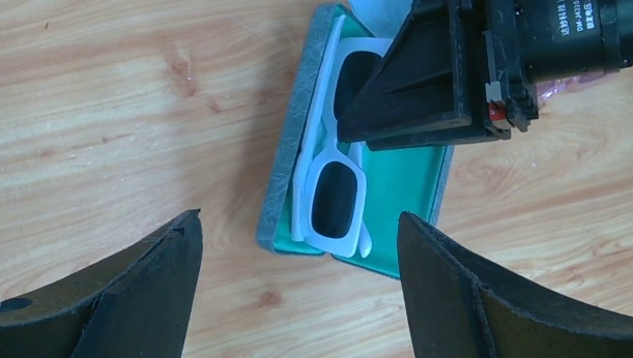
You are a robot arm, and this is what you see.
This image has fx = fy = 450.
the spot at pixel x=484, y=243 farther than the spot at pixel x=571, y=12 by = 16.5 cm
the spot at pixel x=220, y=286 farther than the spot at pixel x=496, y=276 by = 22.1 cm
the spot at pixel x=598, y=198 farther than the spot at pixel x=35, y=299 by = 31.2 cm
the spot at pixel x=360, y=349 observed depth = 34.1 cm
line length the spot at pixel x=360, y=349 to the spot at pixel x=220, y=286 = 11.6 cm
